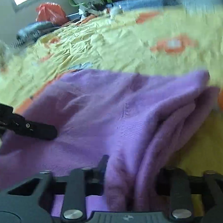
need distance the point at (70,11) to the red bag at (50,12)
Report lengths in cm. 92.1 cm
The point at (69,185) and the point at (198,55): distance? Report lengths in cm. 29.1 cm
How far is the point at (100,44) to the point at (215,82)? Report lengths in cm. 36.1 cm
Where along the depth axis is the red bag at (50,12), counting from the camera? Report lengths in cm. 149.9 cm
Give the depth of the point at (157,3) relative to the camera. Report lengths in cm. 85.4 cm
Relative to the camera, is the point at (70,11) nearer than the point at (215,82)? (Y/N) N
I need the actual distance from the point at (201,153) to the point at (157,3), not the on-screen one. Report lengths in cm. 95.0 cm
